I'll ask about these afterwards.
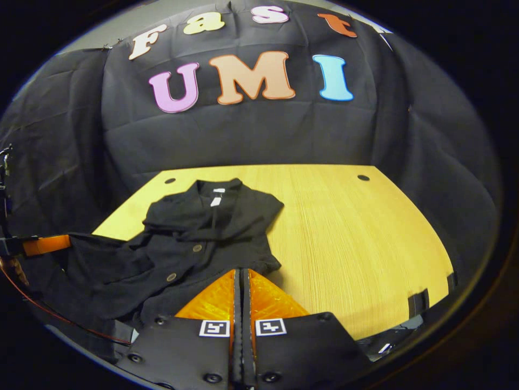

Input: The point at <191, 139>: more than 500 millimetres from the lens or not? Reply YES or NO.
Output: YES
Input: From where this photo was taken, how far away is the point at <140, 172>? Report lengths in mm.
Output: 945
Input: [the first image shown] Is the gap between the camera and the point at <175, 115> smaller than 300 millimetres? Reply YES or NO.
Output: NO
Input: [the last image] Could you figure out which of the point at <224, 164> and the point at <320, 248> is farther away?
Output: point at <224, 164>
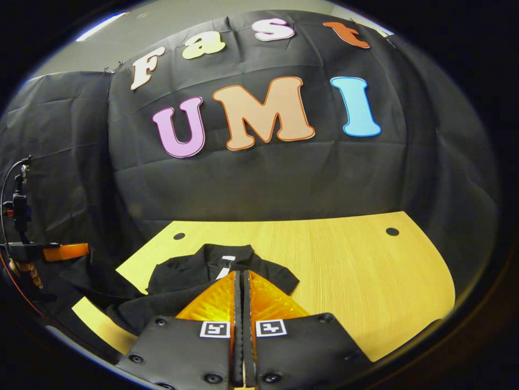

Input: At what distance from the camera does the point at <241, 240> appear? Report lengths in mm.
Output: 621
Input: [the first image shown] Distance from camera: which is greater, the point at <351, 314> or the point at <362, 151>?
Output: point at <362, 151>
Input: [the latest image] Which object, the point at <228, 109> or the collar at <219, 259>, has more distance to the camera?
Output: point at <228, 109>
